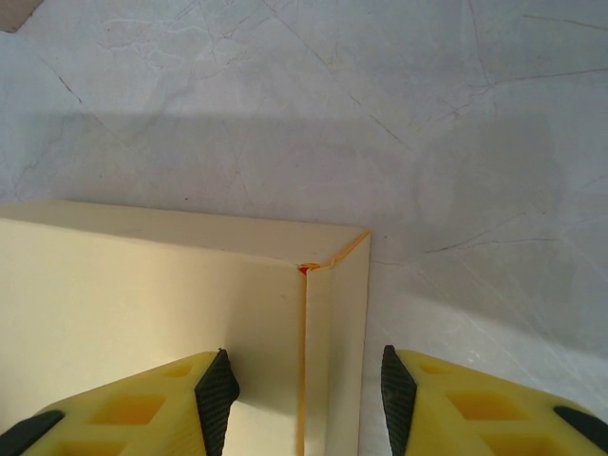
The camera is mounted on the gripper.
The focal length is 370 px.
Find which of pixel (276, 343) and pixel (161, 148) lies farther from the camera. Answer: pixel (161, 148)
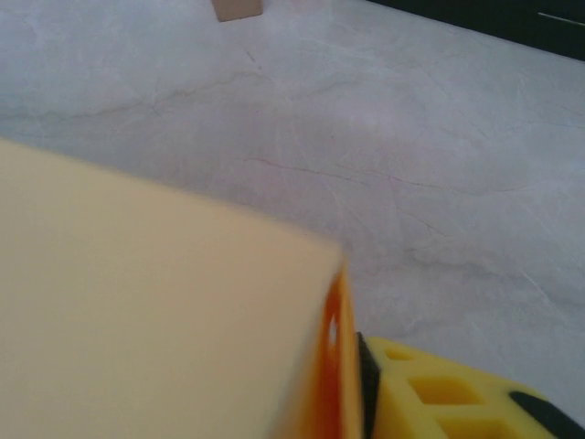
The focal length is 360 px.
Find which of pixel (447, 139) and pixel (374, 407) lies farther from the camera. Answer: pixel (447, 139)
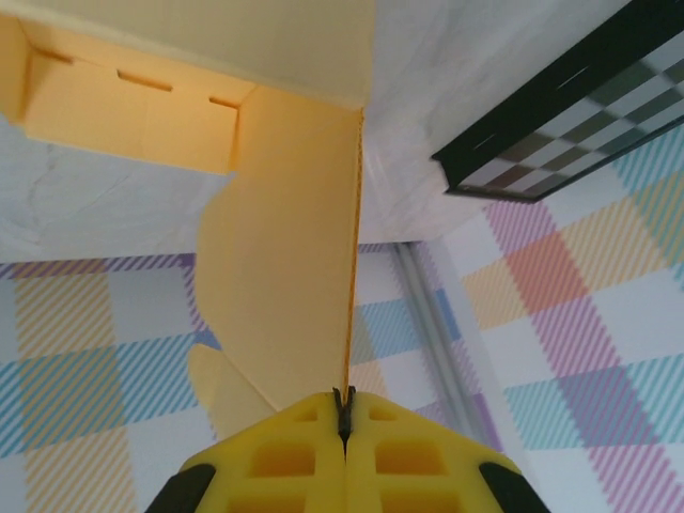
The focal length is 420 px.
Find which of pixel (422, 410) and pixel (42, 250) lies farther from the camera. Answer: pixel (422, 410)
